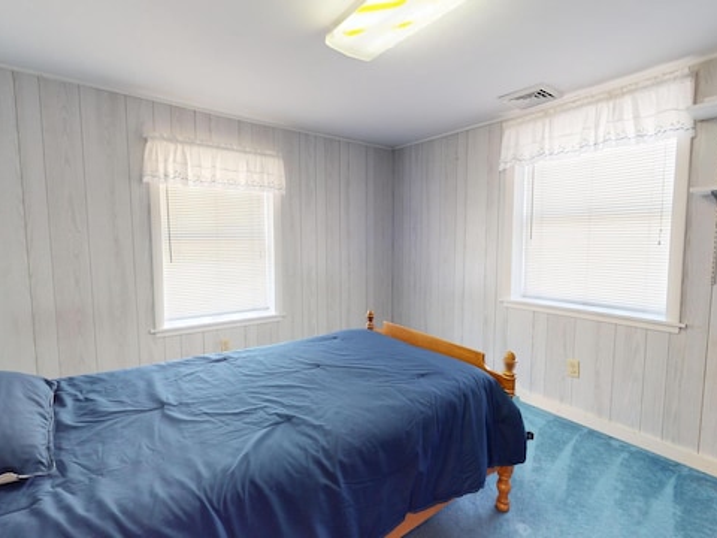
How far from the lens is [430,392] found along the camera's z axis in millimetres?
1499

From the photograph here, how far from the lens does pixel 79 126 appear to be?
94.1 inches

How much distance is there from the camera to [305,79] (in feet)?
7.58

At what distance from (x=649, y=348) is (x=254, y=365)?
2.37 m

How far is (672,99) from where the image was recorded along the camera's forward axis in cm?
202

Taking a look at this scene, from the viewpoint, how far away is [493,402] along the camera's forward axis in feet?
5.48

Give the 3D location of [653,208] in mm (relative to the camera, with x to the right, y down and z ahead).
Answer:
(1857, -380, 2235)

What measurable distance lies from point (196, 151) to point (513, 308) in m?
2.76

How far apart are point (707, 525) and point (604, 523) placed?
47 cm

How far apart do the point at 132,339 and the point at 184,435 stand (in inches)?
69.4

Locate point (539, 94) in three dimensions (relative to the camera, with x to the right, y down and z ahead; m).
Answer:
(1.22, -1.17, 2.40)

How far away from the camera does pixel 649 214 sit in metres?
2.26

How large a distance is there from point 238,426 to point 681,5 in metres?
2.48

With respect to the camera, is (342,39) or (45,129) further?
(45,129)

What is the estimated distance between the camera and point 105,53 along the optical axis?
6.58 feet

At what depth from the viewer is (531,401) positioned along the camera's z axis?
2.85 m

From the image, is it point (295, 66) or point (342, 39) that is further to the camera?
point (295, 66)

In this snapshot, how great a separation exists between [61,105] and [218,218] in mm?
1163

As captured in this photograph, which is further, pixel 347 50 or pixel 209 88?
pixel 209 88

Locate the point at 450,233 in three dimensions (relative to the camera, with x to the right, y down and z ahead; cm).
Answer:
(87, -33, 339)

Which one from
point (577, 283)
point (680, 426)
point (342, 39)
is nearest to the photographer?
point (342, 39)

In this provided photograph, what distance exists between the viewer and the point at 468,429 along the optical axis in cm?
153

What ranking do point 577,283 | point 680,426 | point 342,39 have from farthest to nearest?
point 577,283 → point 680,426 → point 342,39
